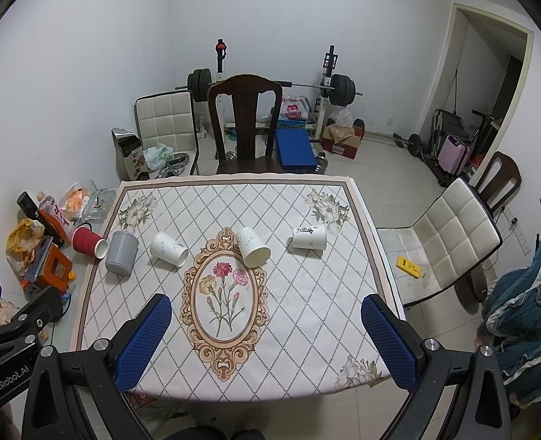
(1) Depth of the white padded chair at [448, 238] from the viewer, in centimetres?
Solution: 84.4 cm or so.
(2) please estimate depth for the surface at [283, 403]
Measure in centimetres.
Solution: Looks like 85.4 cm.
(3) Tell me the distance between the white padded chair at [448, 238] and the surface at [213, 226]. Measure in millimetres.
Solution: Straight line: 1052 mm.
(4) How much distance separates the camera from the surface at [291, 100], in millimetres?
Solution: Close to 1933 mm.
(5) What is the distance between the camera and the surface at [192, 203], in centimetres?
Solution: It's roughly 70.7 cm from the lens.
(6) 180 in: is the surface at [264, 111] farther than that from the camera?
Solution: no
